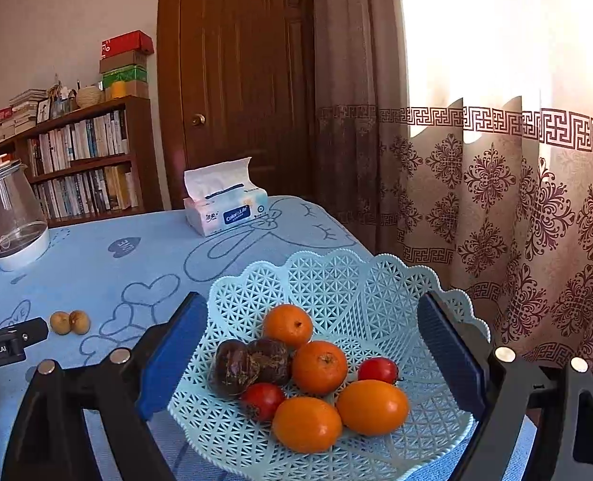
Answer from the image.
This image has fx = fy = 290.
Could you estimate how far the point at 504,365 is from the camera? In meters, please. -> 0.061 meters.
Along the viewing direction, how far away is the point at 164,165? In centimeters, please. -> 136.0 centimeters.
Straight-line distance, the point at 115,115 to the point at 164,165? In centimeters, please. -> 38.0 centimeters.
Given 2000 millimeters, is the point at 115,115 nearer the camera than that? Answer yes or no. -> Yes.
